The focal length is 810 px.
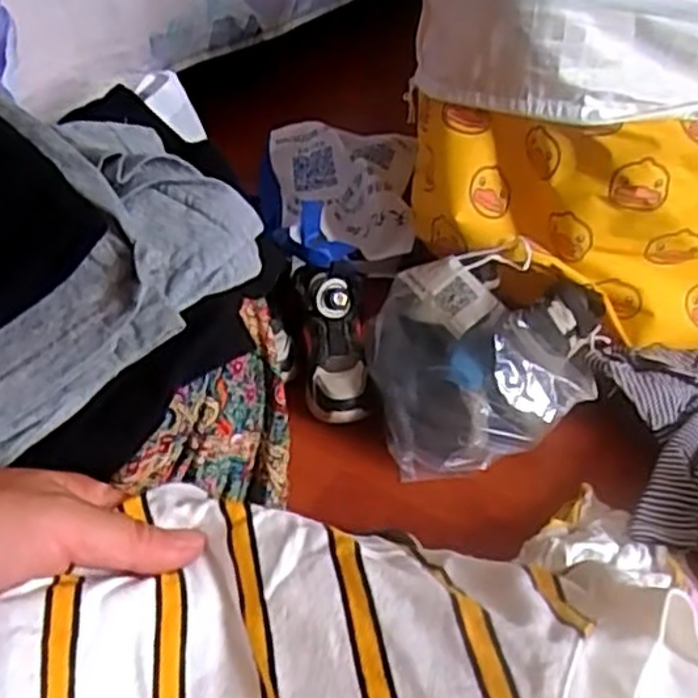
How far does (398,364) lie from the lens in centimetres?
89.1

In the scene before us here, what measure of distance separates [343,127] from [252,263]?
100.2 centimetres

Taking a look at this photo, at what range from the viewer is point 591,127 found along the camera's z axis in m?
0.88

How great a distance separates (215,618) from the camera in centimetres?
28.0

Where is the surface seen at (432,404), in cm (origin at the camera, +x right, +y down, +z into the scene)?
(8.9, 5.8, 85.6)

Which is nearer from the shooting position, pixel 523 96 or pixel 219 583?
pixel 219 583

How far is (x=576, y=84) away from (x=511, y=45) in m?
0.08

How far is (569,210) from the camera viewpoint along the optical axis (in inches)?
36.53

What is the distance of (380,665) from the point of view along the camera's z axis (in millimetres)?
256

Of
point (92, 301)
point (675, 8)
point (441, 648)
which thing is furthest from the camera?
point (675, 8)

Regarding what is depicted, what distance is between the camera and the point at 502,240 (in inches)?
37.05

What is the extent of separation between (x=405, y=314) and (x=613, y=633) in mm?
684

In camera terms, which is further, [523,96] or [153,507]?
[523,96]

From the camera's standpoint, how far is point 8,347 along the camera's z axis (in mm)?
334

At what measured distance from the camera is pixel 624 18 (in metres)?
0.83

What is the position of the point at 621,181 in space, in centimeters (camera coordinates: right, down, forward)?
(30.1, -18.5, 88.9)

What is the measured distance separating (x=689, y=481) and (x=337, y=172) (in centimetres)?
71.8

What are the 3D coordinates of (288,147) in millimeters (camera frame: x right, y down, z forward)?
(-98, -329, 1313)

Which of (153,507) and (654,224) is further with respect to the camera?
(654,224)

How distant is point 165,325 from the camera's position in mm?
337

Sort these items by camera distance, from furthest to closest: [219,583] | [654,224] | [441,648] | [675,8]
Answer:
[654,224], [675,8], [219,583], [441,648]

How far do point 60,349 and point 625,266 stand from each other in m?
0.77

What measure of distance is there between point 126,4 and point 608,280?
0.85 metres
